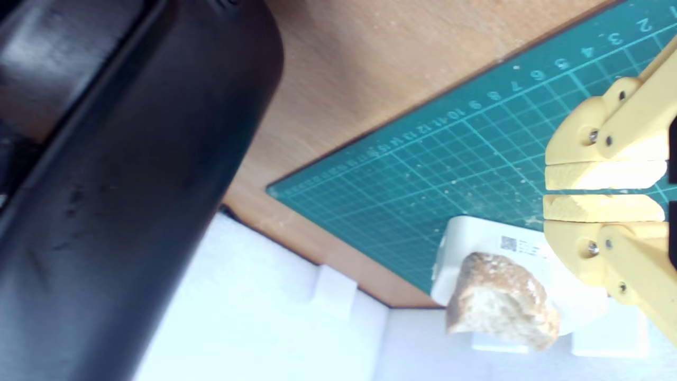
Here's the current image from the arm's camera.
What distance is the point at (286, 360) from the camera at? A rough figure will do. 573 mm
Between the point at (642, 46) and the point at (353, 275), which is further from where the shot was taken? the point at (353, 275)
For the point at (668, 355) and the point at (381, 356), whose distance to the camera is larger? the point at (381, 356)
